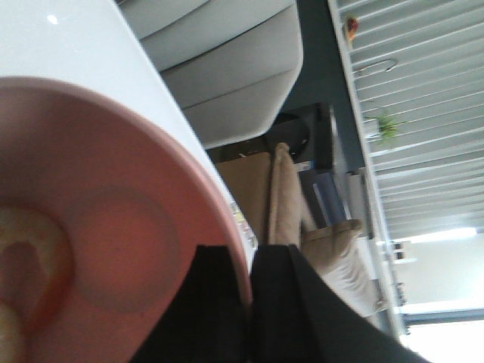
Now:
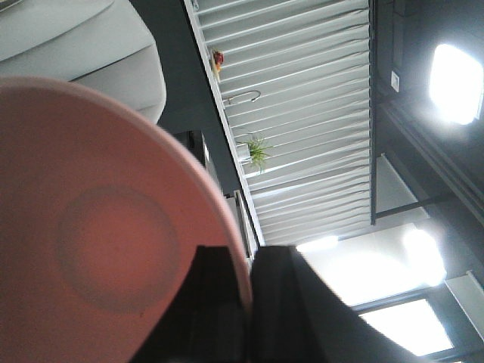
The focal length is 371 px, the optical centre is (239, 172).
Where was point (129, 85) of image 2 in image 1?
[268, 49]
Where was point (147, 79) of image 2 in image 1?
[286, 41]
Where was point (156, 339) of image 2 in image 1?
on the gripper
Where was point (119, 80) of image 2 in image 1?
[259, 44]
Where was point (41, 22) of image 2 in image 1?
out of view
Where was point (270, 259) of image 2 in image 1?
on the gripper
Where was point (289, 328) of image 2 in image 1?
on the gripper
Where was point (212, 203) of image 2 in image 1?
moved
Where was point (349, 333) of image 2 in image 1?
on the gripper
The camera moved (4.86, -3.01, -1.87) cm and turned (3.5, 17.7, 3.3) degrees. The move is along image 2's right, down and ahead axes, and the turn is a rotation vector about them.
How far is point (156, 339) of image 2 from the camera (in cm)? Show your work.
Same point in image 1: it moves with the camera, so can't triangulate
Depth by eye ≈ 7.7 cm
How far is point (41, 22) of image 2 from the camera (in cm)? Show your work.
Same point in image 1: out of view, so can't triangulate
Depth by eye ≈ 84.1 cm
